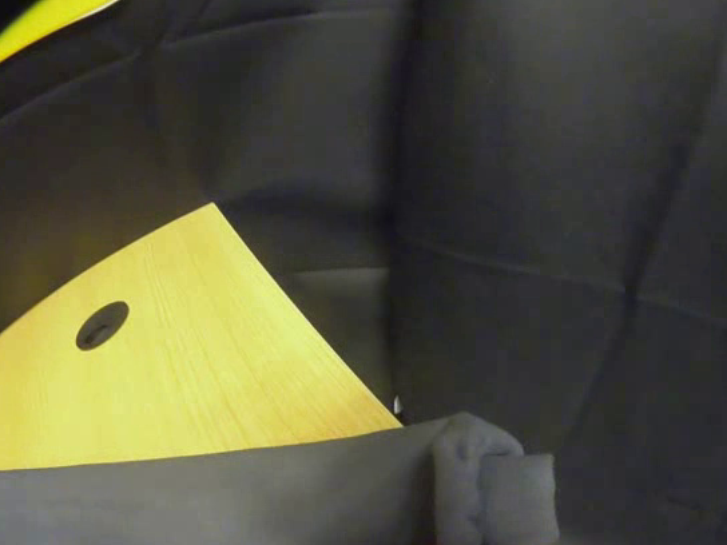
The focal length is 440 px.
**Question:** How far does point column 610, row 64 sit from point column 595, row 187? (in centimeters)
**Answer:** Roughly 12.2cm

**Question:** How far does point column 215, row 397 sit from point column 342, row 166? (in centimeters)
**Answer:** Roughly 32.1cm

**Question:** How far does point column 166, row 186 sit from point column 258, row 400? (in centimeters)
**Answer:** Roughly 30.0cm

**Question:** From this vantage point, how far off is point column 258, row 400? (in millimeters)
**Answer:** Roughly 230mm

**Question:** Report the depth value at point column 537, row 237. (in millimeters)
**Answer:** Roughly 372mm

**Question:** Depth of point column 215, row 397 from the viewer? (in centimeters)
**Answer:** Roughly 23.5cm

